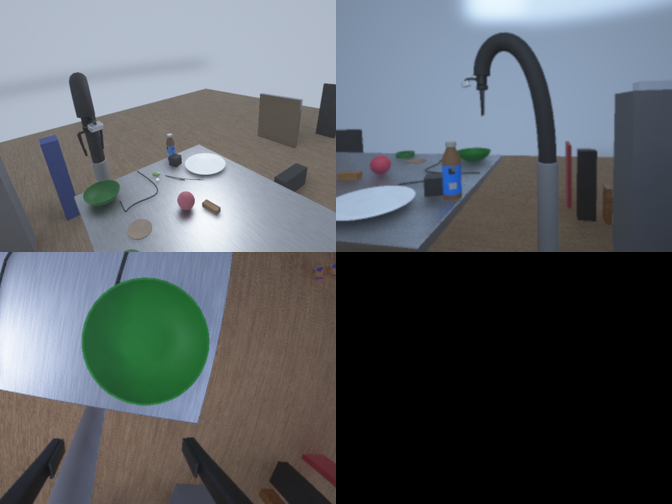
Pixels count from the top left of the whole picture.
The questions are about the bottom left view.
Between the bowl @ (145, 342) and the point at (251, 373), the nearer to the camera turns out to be the bowl @ (145, 342).
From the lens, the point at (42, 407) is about 122 centimetres away.
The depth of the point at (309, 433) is 166 centimetres.
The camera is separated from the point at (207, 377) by 38 centimetres.
